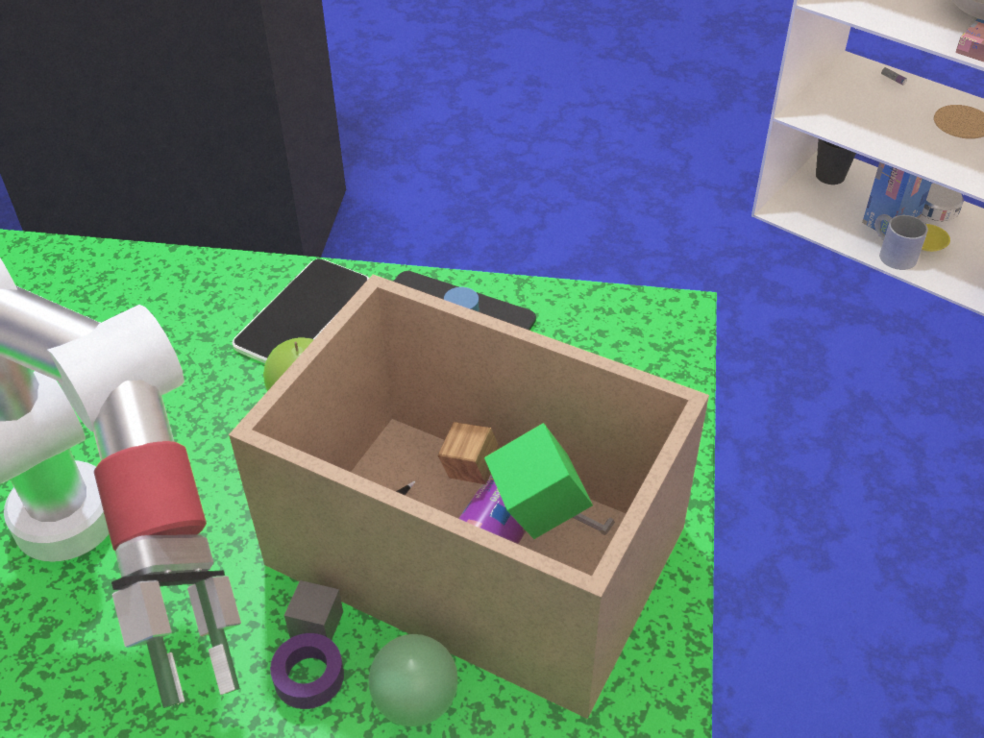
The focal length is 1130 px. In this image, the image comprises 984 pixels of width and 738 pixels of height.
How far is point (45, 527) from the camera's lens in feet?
3.10

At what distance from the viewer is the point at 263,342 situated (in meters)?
1.13

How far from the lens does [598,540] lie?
3.179ft

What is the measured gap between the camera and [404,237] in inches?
87.07

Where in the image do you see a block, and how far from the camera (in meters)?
[468, 453], 0.935 meters

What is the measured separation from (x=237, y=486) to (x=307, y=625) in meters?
0.18

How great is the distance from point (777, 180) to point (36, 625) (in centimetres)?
173.9

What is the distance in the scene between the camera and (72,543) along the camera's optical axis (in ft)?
3.11

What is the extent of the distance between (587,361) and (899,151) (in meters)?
1.35

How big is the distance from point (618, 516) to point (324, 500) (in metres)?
0.28

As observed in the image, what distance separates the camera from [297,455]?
2.696 feet

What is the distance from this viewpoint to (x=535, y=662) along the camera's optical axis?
840mm

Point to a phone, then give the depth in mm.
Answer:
(300,308), 1164 mm

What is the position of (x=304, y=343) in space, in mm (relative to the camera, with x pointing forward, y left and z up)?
(1051, 174, 24)

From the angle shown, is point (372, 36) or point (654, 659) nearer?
point (654, 659)

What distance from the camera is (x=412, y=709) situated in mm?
817

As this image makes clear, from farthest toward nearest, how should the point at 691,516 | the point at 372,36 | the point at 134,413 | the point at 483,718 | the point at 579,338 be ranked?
the point at 372,36 > the point at 579,338 > the point at 691,516 > the point at 483,718 > the point at 134,413

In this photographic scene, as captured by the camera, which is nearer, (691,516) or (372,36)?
(691,516)

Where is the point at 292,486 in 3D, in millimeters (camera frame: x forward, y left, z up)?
(841, 148, -87)
